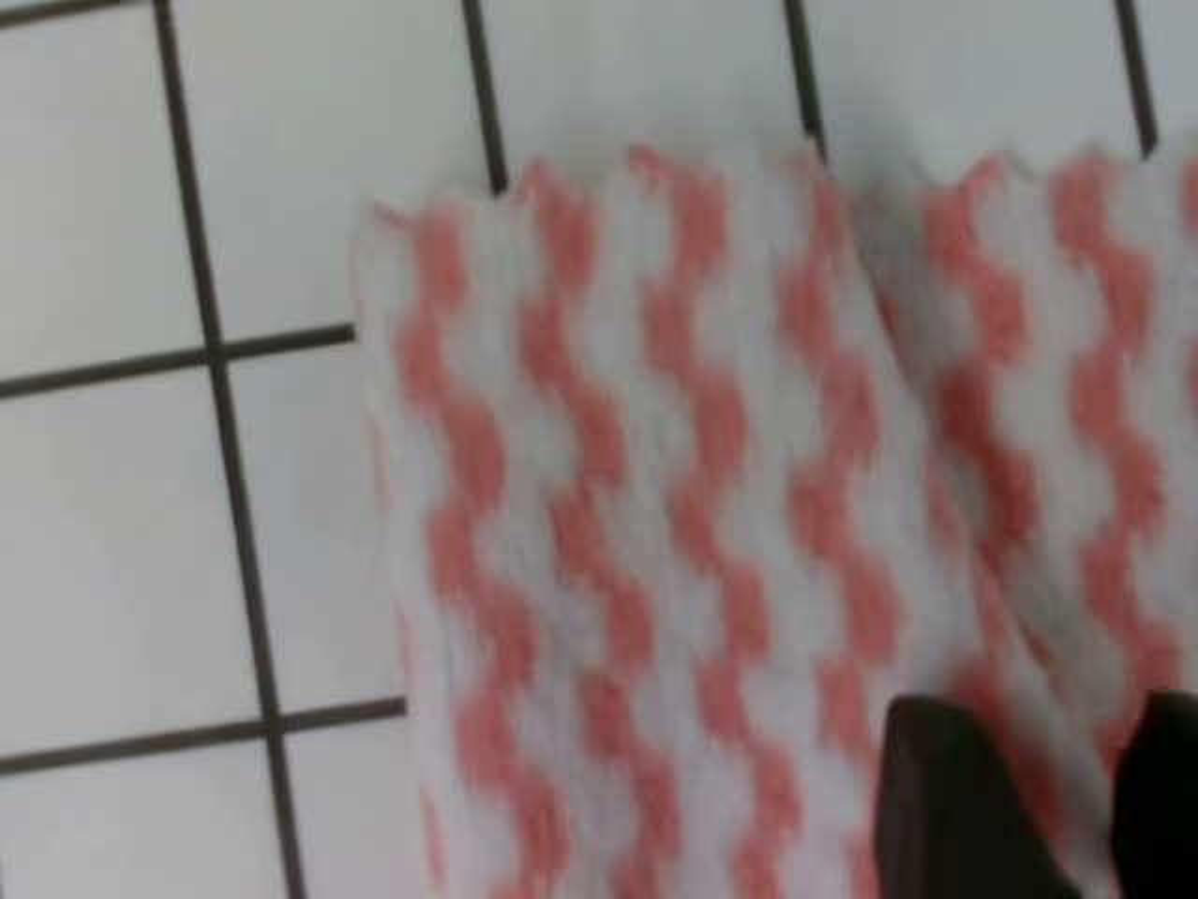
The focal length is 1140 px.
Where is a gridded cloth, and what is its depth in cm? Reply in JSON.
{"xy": [680, 553], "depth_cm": 13.8}
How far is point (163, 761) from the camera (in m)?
0.146
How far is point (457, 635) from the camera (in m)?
0.137
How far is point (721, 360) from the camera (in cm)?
13.7
